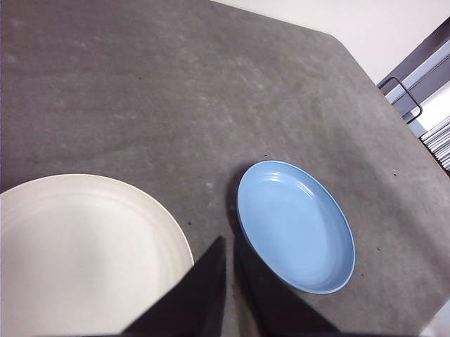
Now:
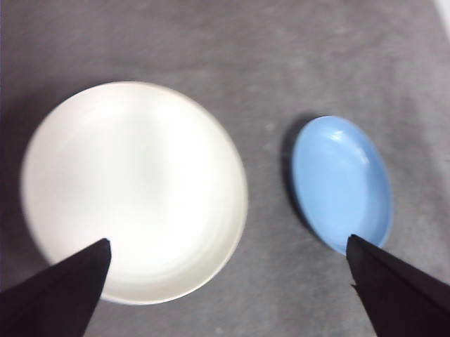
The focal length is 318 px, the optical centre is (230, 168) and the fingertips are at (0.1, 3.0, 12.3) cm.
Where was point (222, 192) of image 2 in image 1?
[169, 263]
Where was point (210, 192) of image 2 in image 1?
[156, 265]
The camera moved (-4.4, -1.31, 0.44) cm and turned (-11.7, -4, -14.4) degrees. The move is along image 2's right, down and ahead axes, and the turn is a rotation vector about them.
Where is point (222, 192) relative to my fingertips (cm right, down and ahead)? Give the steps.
Same point in image 1: (169, 263)
Lens distortion: small
Without the rotation = (169, 263) rotated by (11.7, 4, 14.4) degrees = (181, 181)
Parallax in x = 181 - 222 = -41 px
Pixels from centre = 181 - 230 = -49 px
Depth = (focal length · move right - pixels from centre · move ahead) / parallax = (318 · (-4.4) - (-49) · 0.44) / (-41) = (-1399.2 - (-21.56)) / (-41) = -1377.64 / (-41) = 33.6 cm
Right of the camera = (x - centre x) · depth / focal length = (222 - 230) · 33.6 / 318 = -0.8 cm
Down from the camera = (y - centre y) · depth / focal length = (192 - 168) · 33.6 / 318 = 2.5 cm
Offset = (right, down, depth) - fingertips = (-0.8, 2.5, 33.6) - (0.1, 3.0, 12.3) = (-0.9, -0.5, 21.3) cm
Between the fingers? no
